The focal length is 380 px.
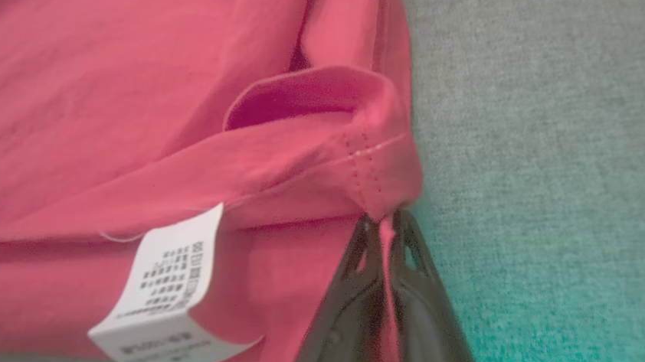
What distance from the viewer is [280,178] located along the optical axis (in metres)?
0.100

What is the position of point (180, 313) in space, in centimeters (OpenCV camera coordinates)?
(-3.1, 2.9, 8.8)

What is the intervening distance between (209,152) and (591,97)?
0.377 ft

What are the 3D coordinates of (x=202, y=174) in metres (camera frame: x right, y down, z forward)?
(-0.034, -0.002, 0.115)

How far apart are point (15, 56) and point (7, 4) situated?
0.191 feet

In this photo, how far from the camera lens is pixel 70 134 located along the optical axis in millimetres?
175

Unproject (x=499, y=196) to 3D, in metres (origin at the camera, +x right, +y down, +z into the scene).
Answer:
(0.051, 0.004, 0.103)

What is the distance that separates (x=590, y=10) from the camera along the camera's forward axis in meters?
0.115

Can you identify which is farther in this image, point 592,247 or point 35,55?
point 35,55

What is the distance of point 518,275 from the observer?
0.095 metres

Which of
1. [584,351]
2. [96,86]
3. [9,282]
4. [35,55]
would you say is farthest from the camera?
[35,55]

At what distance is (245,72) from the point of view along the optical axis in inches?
5.22

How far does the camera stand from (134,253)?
0.401 ft

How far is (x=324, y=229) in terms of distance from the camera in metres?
0.108

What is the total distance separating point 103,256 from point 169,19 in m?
0.114

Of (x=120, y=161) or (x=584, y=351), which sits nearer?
(x=584, y=351)

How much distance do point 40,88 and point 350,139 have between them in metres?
0.176

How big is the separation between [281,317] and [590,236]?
8.7 cm

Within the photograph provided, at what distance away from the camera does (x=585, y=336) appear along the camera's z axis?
8.4 cm

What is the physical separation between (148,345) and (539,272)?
0.099 m

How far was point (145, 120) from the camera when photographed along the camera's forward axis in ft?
0.531

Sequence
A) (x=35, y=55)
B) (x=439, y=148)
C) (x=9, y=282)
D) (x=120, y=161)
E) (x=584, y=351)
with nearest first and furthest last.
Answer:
(x=584, y=351) → (x=439, y=148) → (x=9, y=282) → (x=120, y=161) → (x=35, y=55)

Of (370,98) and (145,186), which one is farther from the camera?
(145,186)
